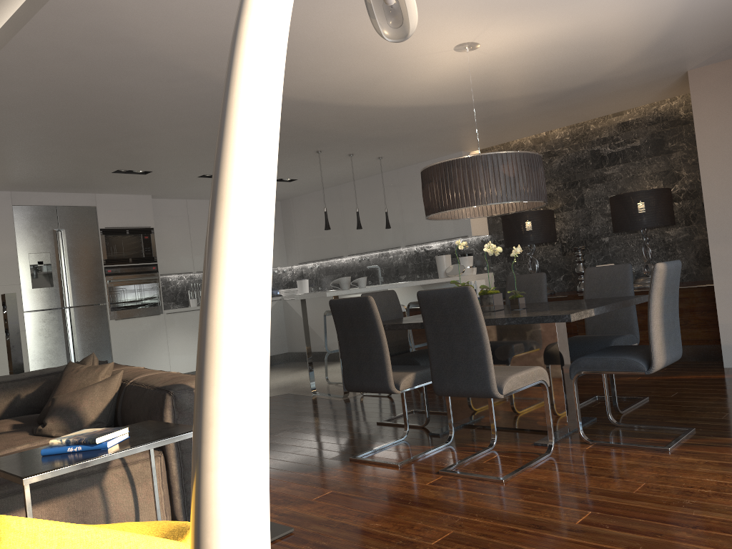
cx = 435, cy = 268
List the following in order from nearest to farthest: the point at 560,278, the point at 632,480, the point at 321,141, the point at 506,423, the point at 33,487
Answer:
1. the point at 33,487
2. the point at 632,480
3. the point at 506,423
4. the point at 321,141
5. the point at 560,278

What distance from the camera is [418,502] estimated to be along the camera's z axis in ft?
9.50

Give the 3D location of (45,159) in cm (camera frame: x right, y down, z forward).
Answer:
(-355, -99, 573)

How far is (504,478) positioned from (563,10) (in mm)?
2658

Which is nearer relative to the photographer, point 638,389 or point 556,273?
point 638,389

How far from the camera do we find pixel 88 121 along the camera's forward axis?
4.77 m

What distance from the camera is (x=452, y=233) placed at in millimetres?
7778

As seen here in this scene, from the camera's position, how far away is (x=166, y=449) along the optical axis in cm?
282

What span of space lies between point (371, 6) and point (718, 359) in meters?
5.02

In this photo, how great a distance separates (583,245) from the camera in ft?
23.1

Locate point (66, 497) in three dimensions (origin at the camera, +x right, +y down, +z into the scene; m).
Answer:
(-1.50, 0.93, 2.56)

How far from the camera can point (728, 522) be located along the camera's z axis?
232 centimetres

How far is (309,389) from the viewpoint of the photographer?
6.64 metres

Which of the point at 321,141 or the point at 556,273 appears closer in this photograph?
the point at 321,141

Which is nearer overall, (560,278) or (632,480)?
(632,480)

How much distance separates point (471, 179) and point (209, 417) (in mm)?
3432

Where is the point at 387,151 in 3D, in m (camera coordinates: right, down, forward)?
(-0.54, -1.32, 7.14)

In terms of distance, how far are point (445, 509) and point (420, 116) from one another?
12.7 feet

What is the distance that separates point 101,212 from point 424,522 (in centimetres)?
663

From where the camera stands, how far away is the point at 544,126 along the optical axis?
22.3 ft

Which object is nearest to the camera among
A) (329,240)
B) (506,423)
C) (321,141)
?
(506,423)

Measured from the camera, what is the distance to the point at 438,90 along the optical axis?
5014 millimetres

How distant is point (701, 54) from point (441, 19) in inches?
93.9
